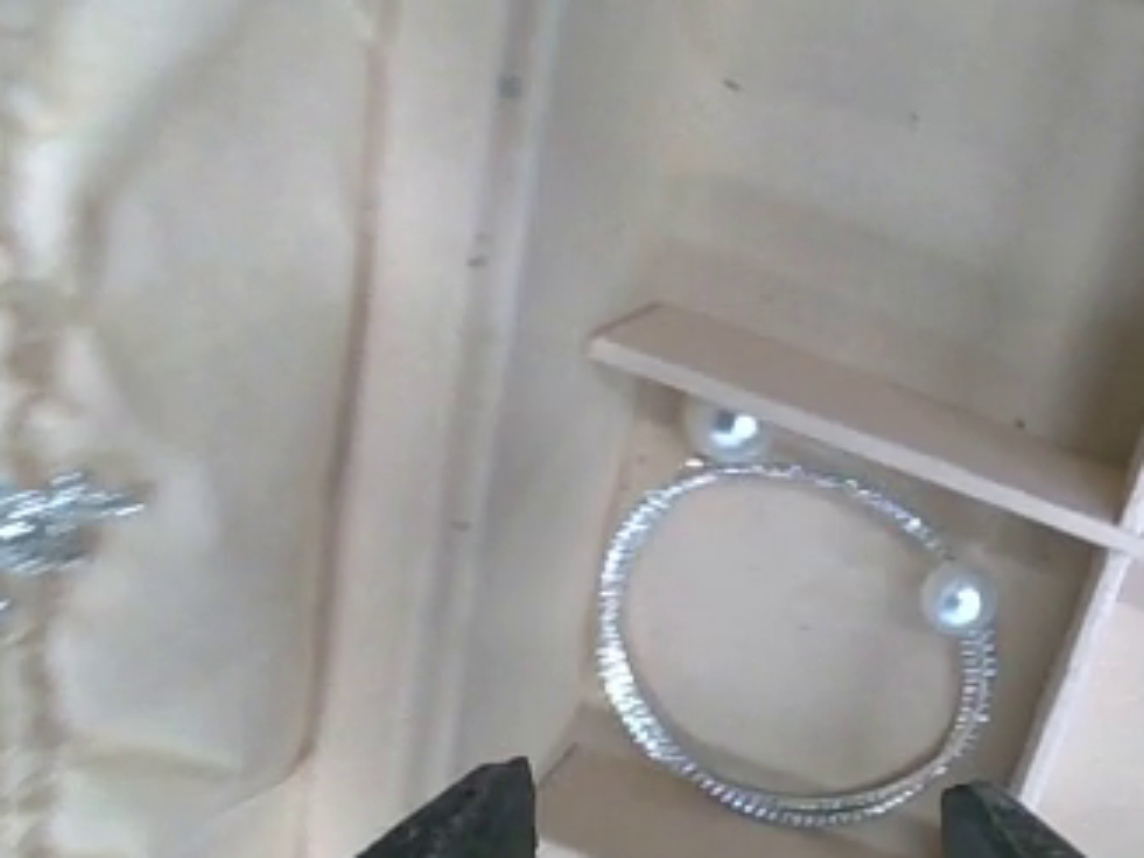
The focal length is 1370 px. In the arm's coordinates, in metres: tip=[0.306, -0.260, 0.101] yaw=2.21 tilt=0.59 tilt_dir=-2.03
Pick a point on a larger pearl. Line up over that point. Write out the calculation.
Larger pearl: pixel (960, 593)
Spot straight below the gripper: (887, 562)
Offset right in the picture ≈ 0.013 m
Offset up in the picture ≈ -0.003 m
Picture right, in the arm's axes = (cos(yaw), sin(yaw)) = (cos(2.21), sin(2.21)) = (-0.597, 0.803)
Picture up, in the arm's axes = (-sin(yaw), cos(yaw)) = (-0.803, -0.597)
Move = offset right × picture right + offset up × picture up = 0.013 × (-0.597, 0.803) + (-0.003) × (-0.803, -0.597) = (-0.005, 0.012) m
Target = tip + move = (0.306, -0.260) + (-0.005, 0.012) = (0.301, -0.248) m
Distance to move = √((-0.005)² + 0.012²) = 0.013 m
Lined up already (within 0.02 m)? 0.013 < 0.02, so yes
